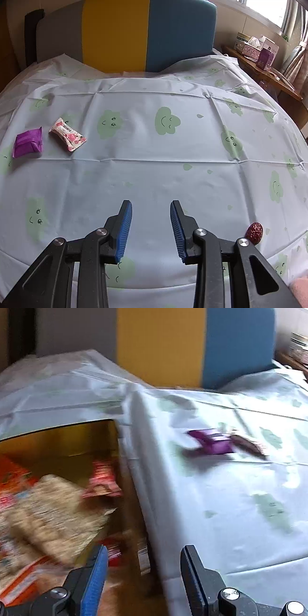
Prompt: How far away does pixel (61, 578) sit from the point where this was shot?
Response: approximately 14.5 cm

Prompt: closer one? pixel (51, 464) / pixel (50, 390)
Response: pixel (51, 464)

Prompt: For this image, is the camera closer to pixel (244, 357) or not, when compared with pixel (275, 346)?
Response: yes

